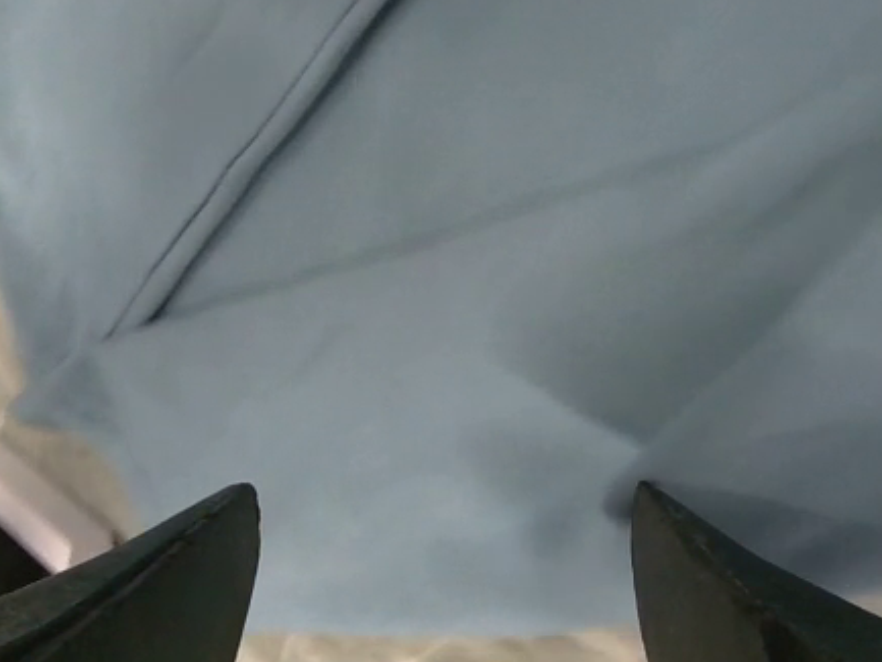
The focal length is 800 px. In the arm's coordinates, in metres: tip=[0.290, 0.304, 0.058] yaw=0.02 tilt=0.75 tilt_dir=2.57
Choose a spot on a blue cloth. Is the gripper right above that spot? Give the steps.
Blue cloth: at (428, 229)
Spot straight below the gripper: (562, 418)
Offset right in the image ≈ -0.036 m
Offset up in the image ≈ 0.037 m
Image right, in the arm's axes = (cos(yaw), sin(yaw)) = (cos(0.02), sin(0.02)) = (1.000, 0.020)
Image up, in the arm's axes = (-sin(yaw), cos(yaw)) = (-0.020, 1.000)
Move = offset right · image right + offset up · image up = -0.036 · (1.000, 0.020) + 0.037 · (-0.020, 1.000) = (-0.037, 0.036) m
Target = tip + move = (0.290, 0.304) + (-0.037, 0.036) = (0.253, 0.340) m
Distance to move = √((-0.037)² + 0.036²) = 0.052 m
Lined up (within 0.02 m)? 0.052 ≥ 0.02, so no
